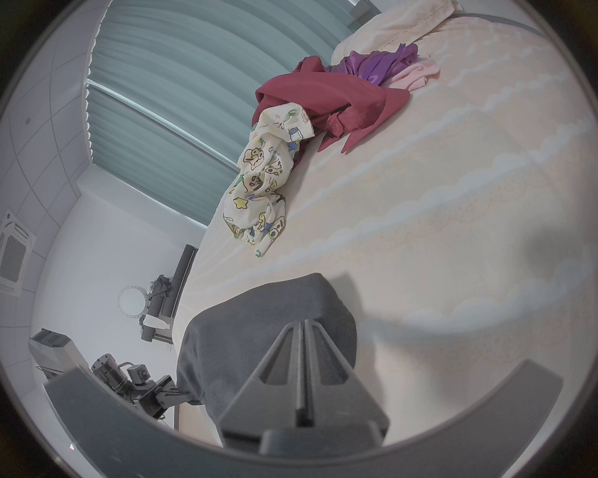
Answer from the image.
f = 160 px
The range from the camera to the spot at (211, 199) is 213 cm.
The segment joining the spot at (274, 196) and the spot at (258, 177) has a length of 4 cm.
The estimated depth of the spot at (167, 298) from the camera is 191 cm.
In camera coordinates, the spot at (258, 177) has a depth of 24 cm.
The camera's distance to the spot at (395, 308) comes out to 9 cm.
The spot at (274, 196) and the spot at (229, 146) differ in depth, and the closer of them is the spot at (274, 196).
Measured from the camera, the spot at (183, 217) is 242 cm away.
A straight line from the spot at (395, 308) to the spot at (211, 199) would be 251 cm long.
